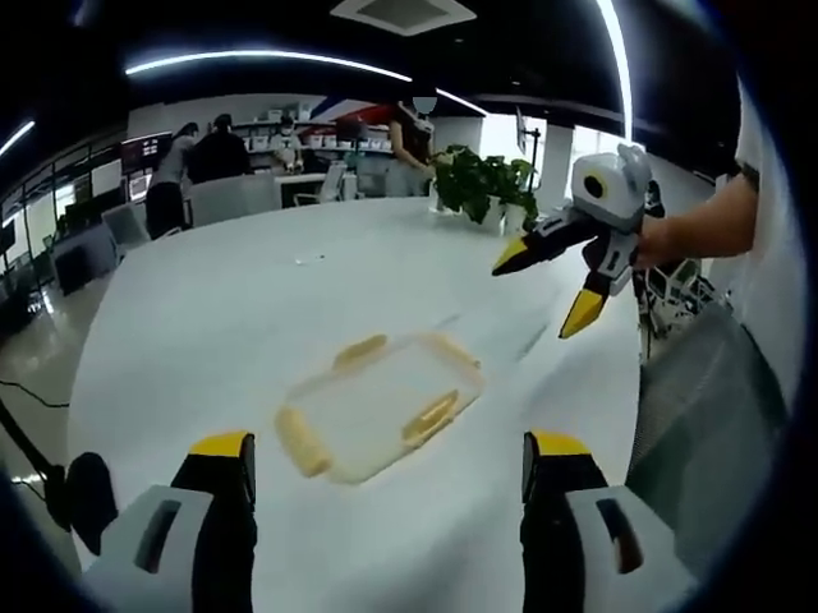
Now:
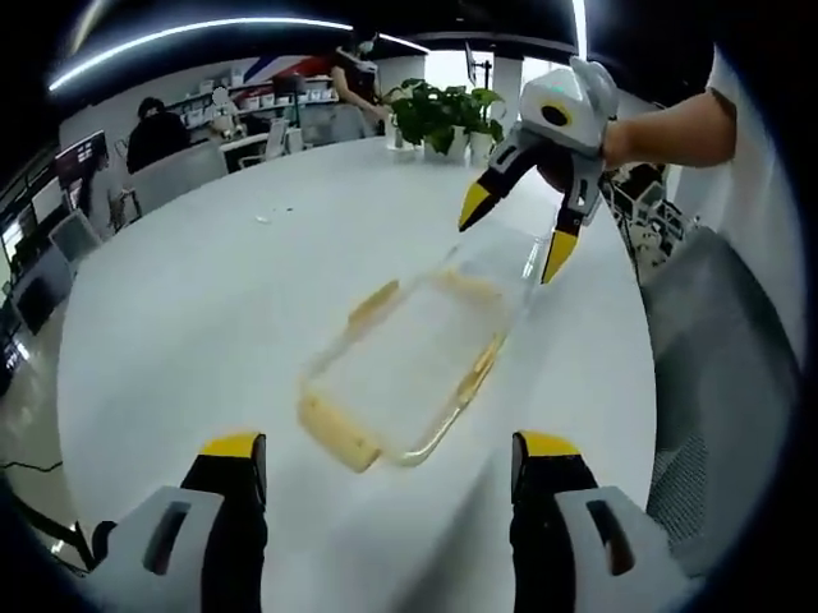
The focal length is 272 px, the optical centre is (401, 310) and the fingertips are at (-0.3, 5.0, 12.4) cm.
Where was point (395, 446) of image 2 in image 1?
[343, 466]
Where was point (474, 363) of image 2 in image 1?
[424, 412]
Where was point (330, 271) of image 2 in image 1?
[339, 317]
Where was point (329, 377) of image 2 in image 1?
[306, 404]
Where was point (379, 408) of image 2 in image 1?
[340, 434]
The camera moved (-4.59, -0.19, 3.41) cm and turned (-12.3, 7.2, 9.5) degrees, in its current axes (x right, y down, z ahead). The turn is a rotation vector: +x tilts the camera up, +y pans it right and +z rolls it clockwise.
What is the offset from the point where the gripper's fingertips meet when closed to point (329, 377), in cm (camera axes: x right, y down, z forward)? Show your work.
In image 1: (306, 404)
Lens distortion: too large to triangulate
Depth: about 19.2 cm
Right of the camera: about -5.4 cm
Down from the camera: about 5.0 cm
From the fingertips = (right, down, depth) - fingertips = (-5.4, 5.0, 19.2) - (-0.3, 5.0, 12.4) = (-5.1, 0.0, 6.8) cm
Would closing now pinch that exact spot? no
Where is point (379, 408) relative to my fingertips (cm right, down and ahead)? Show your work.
In image 1: (340, 434)
Lens distortion: small
Without the rotation = (340, 434) rotated by (12.3, -7.2, -9.5) degrees = (325, 382)
Disparity in x = 325 - 379 = -54 px
Pixels from centre = 325 - 401 = -76 px
Depth = (focal length * move right - pixels from centre * move ahead) / disparity = (272 * (-4.59) - (-76) * 3.41) / (-54) = (-1248.48 - (-259.16)) / (-54) = -989.32 / (-54) = 18.3 cm
Right of the camera: about -1.6 cm
Down from the camera: about 7.0 cm
From the fingertips = (right, down, depth) - fingertips = (-1.6, 7.0, 18.3) - (-0.3, 5.0, 12.4) = (-1.3, 2.0, 5.9) cm
Would closing now pinch that exact spot? no
